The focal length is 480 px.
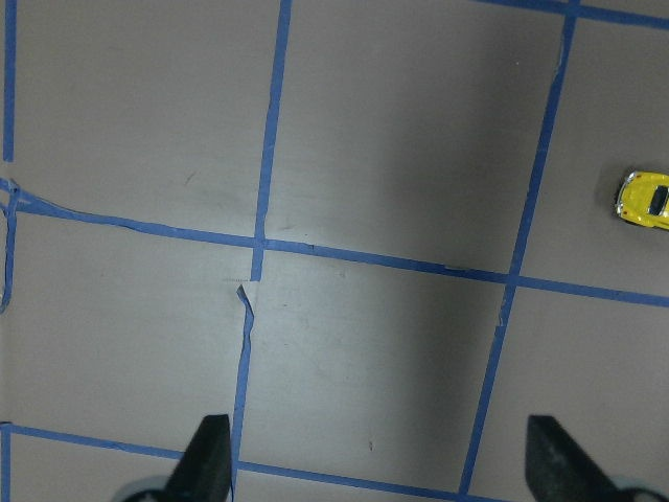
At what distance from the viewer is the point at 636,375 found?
0.473 m

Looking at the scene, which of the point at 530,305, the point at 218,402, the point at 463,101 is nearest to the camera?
the point at 463,101

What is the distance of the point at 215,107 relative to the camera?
0.433 metres

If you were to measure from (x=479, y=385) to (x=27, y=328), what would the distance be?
0.453 m

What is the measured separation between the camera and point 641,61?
41.5 centimetres

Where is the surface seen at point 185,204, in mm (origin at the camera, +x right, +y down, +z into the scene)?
(-143, -43, 451)

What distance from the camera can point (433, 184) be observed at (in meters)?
0.441

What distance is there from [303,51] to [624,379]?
0.436 meters

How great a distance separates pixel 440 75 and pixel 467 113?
1.60 inches

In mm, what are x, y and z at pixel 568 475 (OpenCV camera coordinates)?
(56, 55, 118)

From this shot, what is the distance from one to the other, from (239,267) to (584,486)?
38.4 cm

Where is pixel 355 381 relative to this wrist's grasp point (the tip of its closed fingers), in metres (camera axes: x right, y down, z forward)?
(0.005, 0.072, 0.322)

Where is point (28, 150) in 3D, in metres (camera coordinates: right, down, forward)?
(-0.287, -0.092, 0.445)

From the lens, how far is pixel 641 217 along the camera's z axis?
419 millimetres

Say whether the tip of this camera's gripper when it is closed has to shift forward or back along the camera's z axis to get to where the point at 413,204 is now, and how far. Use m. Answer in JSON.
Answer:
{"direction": "forward", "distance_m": 0.284}

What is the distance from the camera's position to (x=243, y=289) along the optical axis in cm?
46.6

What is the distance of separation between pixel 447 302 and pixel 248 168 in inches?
8.90

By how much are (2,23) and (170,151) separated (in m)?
0.181

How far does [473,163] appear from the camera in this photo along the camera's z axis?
1.430ft

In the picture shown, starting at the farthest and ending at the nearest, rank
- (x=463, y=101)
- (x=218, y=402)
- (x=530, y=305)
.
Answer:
(x=218, y=402), (x=530, y=305), (x=463, y=101)

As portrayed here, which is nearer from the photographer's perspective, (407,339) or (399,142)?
(399,142)

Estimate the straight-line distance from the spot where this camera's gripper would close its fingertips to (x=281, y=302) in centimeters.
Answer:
31.5

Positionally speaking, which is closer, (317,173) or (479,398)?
(317,173)

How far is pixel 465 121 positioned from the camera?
16.87 inches

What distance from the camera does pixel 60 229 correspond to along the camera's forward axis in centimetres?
45.9

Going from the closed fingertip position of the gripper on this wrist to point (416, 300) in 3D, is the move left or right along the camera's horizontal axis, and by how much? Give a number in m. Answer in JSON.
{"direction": "right", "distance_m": 0.062}

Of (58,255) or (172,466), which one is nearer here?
(58,255)
